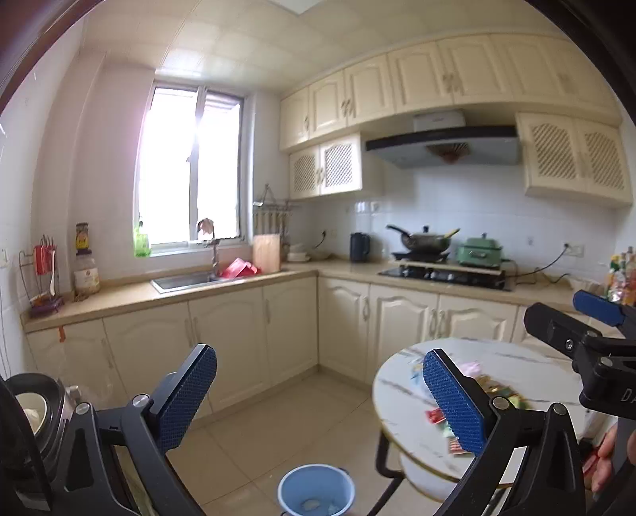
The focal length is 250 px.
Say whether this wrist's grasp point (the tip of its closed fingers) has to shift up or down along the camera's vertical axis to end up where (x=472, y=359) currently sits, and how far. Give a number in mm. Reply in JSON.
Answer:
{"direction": "down", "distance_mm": 186}

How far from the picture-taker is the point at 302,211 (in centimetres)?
229.3

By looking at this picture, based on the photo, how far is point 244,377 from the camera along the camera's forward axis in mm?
1390

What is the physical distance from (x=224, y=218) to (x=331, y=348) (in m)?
1.298

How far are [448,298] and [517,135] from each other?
2.933ft

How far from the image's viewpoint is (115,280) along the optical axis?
1.218m

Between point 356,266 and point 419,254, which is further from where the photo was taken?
point 356,266

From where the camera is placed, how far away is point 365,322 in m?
1.493

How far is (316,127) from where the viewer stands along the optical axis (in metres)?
1.748

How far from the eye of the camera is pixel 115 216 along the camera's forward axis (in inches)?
47.13

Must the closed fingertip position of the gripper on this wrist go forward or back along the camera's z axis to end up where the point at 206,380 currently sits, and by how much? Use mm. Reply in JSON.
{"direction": "back", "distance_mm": 30}

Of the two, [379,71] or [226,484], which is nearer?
[226,484]

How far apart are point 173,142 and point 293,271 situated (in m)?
1.399

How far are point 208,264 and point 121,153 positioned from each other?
3.489 feet

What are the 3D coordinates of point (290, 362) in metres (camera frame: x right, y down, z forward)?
(-0.204, 0.547, 1.641)

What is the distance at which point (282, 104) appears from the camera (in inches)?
78.24

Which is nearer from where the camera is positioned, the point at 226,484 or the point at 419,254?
the point at 226,484

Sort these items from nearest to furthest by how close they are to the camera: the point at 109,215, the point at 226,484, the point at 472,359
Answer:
the point at 472,359
the point at 226,484
the point at 109,215

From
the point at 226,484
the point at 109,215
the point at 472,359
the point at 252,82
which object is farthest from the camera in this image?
the point at 252,82

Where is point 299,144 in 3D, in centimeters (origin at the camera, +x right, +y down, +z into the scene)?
(-18.3, -113.9, 191.8)

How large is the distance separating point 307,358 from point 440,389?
1740mm

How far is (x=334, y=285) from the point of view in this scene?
1613 millimetres

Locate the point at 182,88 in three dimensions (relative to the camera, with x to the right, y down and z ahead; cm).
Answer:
(-116.5, -160.8, 143.4)

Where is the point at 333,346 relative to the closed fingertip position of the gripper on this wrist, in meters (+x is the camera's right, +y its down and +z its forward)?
(0.081, 0.415, 1.573)

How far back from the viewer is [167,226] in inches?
61.87

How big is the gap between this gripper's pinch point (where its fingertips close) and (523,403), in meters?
0.544

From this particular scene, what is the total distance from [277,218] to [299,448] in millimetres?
1745
